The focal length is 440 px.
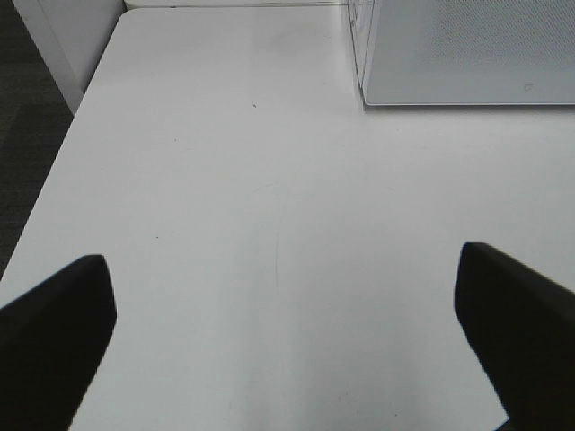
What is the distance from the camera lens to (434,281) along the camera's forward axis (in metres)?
0.39

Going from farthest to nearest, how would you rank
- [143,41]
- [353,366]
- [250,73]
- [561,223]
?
1. [143,41]
2. [250,73]
3. [561,223]
4. [353,366]

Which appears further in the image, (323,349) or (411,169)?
(411,169)

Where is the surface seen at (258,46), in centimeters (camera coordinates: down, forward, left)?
(-21.0, 62.5, 3.9)

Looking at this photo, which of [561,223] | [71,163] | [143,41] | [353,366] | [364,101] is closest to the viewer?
[353,366]

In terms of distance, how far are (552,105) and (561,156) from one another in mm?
86

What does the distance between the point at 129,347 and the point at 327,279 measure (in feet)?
0.57

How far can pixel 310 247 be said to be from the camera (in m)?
0.42

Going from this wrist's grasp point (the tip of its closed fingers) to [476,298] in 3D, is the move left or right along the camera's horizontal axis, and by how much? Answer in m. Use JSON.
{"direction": "right", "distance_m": 0.048}

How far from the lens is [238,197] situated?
1.494 ft

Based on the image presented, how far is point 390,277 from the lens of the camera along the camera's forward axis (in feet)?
1.30

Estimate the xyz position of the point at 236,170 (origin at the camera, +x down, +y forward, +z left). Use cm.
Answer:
(-2.8, 47.9, 5.3)

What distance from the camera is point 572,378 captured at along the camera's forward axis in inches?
3.12

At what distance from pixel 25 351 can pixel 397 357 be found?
0.32m

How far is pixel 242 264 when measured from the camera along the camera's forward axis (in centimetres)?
40.6

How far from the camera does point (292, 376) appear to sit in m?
0.34

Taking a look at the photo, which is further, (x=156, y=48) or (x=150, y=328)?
(x=156, y=48)

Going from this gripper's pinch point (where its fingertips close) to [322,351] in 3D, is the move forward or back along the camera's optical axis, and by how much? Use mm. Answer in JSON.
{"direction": "forward", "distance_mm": 235}

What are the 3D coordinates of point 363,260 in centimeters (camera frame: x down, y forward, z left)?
(6.0, 40.7, -7.1)

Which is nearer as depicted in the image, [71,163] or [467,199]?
[467,199]

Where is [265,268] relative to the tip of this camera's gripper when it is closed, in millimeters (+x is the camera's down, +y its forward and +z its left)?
(35, 282, 18)

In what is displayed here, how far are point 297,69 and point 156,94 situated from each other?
7.28 inches

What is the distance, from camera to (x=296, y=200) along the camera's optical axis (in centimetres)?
45.2

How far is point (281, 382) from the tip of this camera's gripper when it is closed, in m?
0.25

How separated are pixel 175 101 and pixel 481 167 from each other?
36.4 centimetres

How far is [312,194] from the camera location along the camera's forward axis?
0.46m

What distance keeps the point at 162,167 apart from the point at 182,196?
49mm
